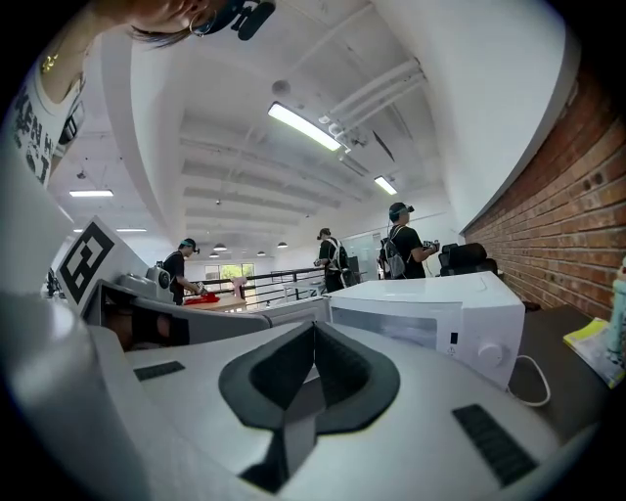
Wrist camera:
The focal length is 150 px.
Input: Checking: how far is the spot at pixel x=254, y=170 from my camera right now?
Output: 312.9 cm from the camera.
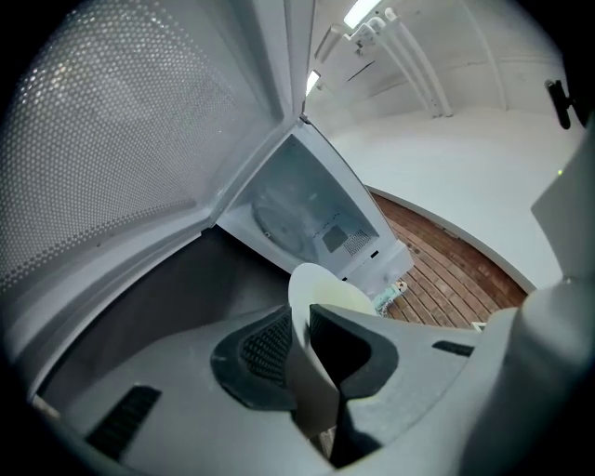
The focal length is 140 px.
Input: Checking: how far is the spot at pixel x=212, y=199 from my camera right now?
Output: 17.3 cm from the camera.
